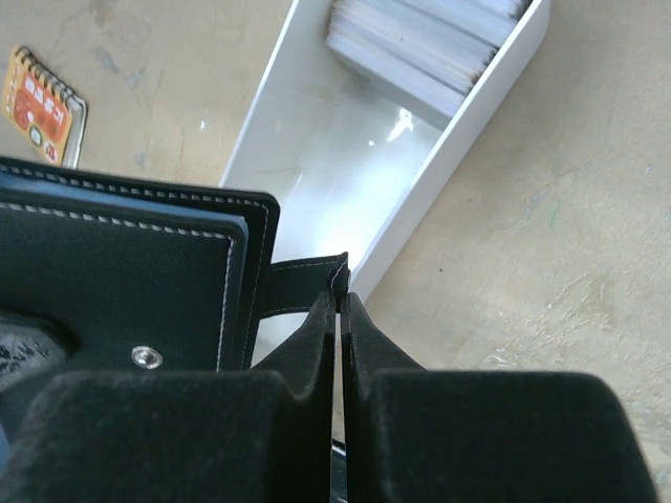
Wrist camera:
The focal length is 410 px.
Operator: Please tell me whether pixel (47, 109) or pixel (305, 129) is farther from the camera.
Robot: pixel (47, 109)
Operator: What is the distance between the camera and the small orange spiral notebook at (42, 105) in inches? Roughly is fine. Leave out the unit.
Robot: 16
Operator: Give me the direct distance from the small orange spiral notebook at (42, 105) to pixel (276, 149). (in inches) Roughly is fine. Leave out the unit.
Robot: 12
